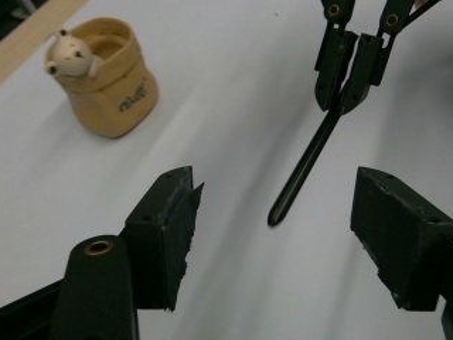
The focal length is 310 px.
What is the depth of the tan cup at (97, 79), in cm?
26.6
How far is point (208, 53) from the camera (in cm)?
35.9
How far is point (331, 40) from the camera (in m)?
0.155
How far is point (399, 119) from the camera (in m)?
0.297
